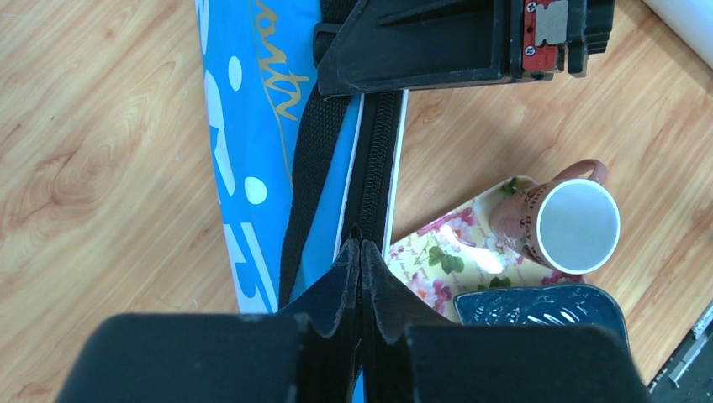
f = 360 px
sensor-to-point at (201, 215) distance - 12 inches
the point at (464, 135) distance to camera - 13 inches
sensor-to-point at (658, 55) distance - 14 inches
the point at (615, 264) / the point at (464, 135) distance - 8 inches
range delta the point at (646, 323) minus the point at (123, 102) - 3 inches
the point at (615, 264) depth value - 14 inches
